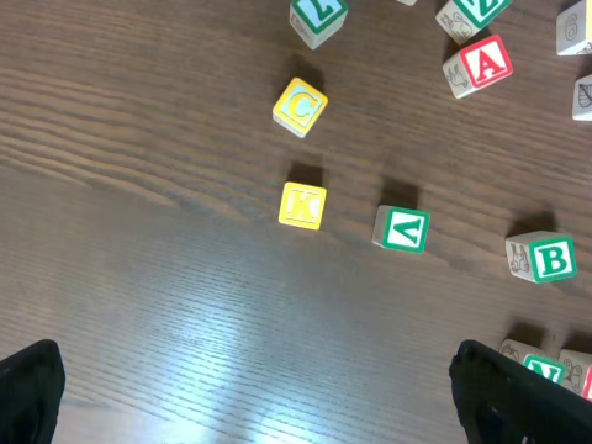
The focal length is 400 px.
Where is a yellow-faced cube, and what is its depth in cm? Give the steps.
Position in the image: (301, 104)
Edge pixels: (286, 126), (312, 87)
Apparent size = sqrt((312 - 286)^2 + (126 - 87)^2) = 47 px
Physical size ≈ 3.2 cm
Distance from the camera = focal length * physical size / apparent size = 400 * 3.2 / 47 = 27.2 cm
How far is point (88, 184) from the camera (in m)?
0.326
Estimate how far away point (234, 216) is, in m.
0.322
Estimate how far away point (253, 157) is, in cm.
31.8
